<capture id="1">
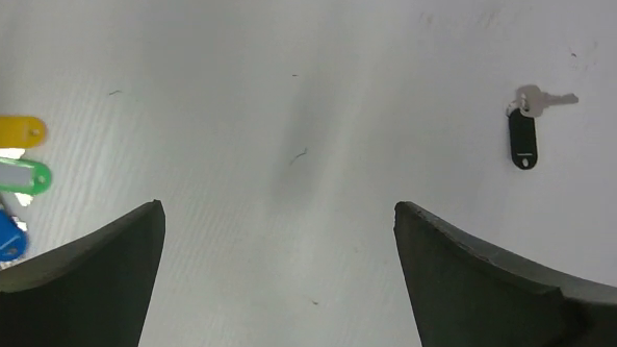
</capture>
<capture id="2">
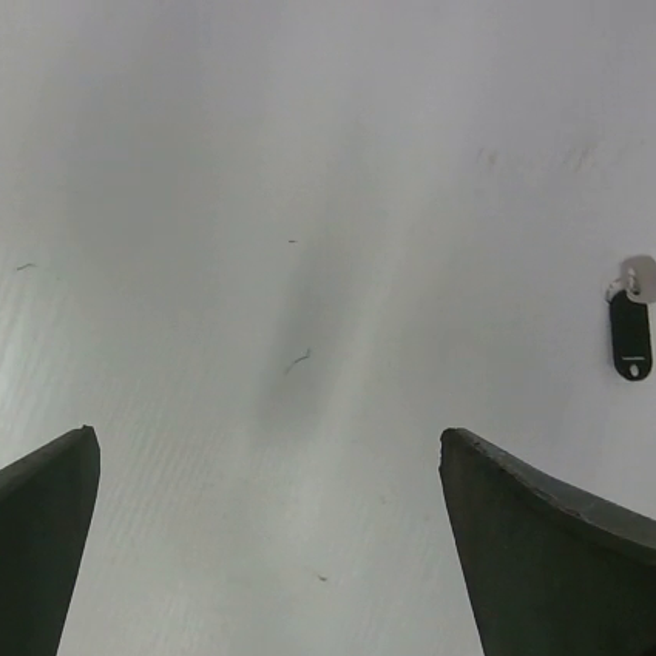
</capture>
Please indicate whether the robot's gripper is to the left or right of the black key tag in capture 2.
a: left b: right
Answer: a: left
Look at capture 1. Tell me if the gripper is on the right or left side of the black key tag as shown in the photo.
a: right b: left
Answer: b: left
